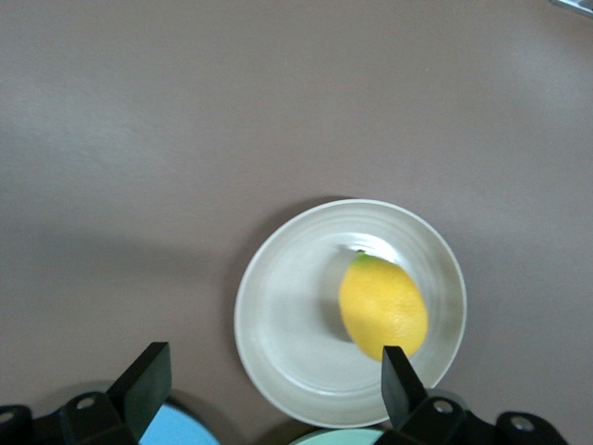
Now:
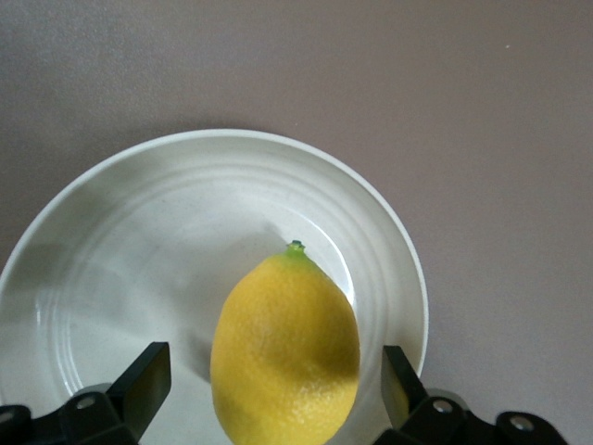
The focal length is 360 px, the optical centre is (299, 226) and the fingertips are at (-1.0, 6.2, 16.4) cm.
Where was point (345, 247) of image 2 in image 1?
[387, 236]
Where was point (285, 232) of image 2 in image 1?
[351, 244]
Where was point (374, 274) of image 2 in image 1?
[411, 243]
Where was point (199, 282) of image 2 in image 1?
[319, 292]
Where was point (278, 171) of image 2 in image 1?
[332, 217]
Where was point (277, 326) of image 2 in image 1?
[370, 297]
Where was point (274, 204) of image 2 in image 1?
[339, 234]
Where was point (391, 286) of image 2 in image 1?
[423, 244]
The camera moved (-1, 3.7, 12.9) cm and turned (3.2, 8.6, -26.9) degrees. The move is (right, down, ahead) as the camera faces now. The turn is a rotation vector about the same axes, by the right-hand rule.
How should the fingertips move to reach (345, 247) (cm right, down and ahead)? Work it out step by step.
Same point in image 1: (387, 236)
Lens distortion: small
Corrected for the turn = (387, 236) rotated by (-3.2, -8.6, 26.9) degrees = (315, 281)
Disparity in y = 281 - 247 = 34 px
Pixels from centre = 281 - 226 = 55 px
Depth = (focal length * move down - pixels from centre * move ahead) / disparity = (360 * 3.7 - 55 * 12.9) / 34 = (1332 - 709.5) / 34 = 622.5 / 34 = 18.3 cm
Right of the camera = (x - centre x) * depth / focal length = (345 - 299) * 18.3 / 360 = 2.3 cm
Down from the camera = (y - centre y) * depth / focal length = (247 - 226) * 18.3 / 360 = 1.1 cm
From the fingertips = (right, down, depth) - fingertips = (2.3, 1.1, 18.3) - (-1.0, 6.2, 16.4) = (3.3, -5.1, 1.9) cm
If I closed now, would that point be between the fingertips? no
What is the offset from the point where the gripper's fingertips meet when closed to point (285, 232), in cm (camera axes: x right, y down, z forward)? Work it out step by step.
Same point in image 1: (351, 244)
Lens distortion: small
Corrected for the turn = (351, 244) rotated by (-3.2, -8.6, 26.9) degrees = (280, 272)
Disparity in y = 272 - 232 = 40 px
Pixels from centre = 272 - 226 = 46 px
Depth = (focal length * move down - pixels from centre * move ahead) / disparity = (360 * 3.7 - 46 * 12.9) / 40 = (1332 - 593.4) / 40 = 738.6 / 40 = 18.5 cm
Right of the camera = (x - centre x) * depth / focal length = (285 - 299) * 18.5 / 360 = -0.7 cm
Down from the camera = (y - centre y) * depth / focal length = (232 - 226) * 18.5 / 360 = 0.3 cm
From the fingertips = (right, down, depth) - fingertips = (-0.7, 0.3, 18.5) - (-1.0, 6.2, 16.4) = (0.3, -5.9, 2.1) cm
If I closed now, would that point be between the fingertips? no
